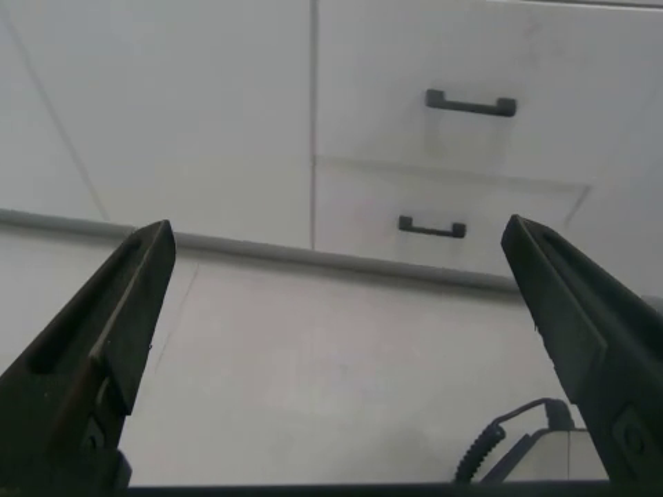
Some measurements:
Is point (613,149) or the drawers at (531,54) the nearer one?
It's the drawers at (531,54).
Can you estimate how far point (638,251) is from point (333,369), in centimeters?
53.7 cm
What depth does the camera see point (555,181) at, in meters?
The camera is 0.651 m from point (555,181).
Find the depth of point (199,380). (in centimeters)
75.0 cm, roughly.
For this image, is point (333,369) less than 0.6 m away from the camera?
Nope.
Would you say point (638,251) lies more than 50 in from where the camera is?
Nope.
